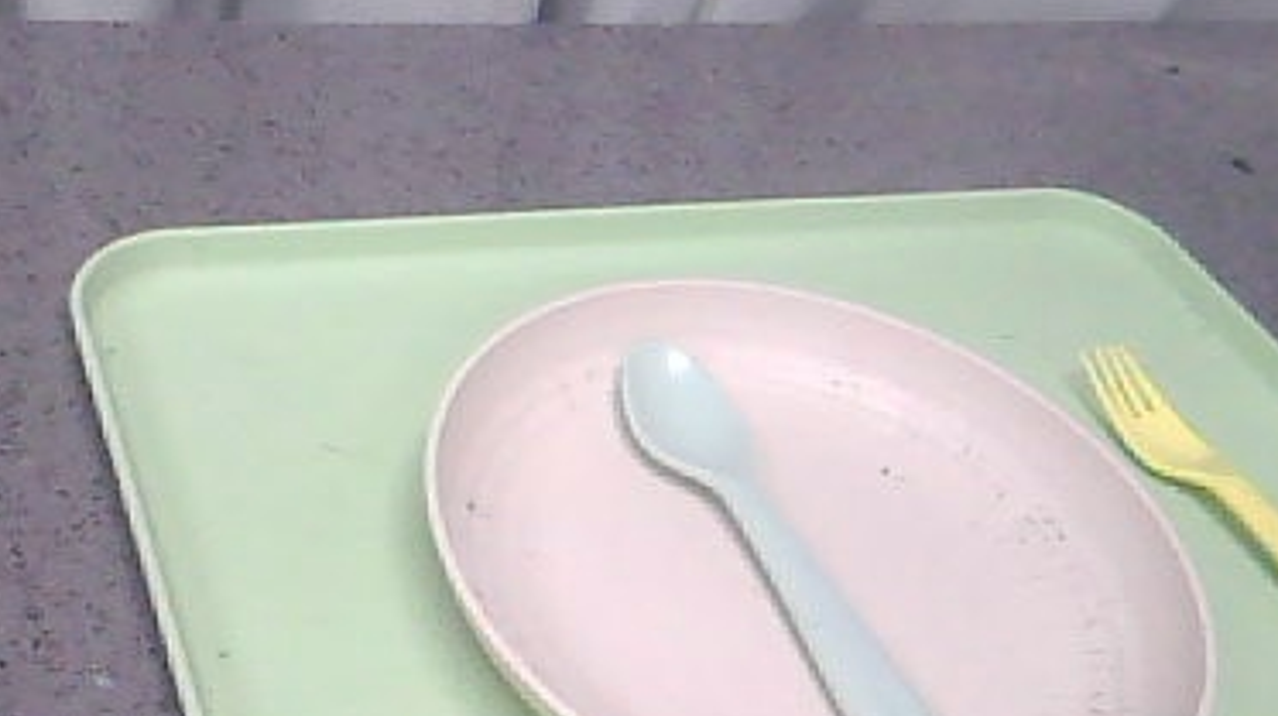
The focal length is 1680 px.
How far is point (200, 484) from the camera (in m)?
0.42
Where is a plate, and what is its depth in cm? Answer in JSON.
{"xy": [1002, 549], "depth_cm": 45.6}
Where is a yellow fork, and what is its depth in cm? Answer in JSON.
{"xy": [1163, 440], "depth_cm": 50.9}
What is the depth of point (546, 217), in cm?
52.4
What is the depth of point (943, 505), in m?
0.47
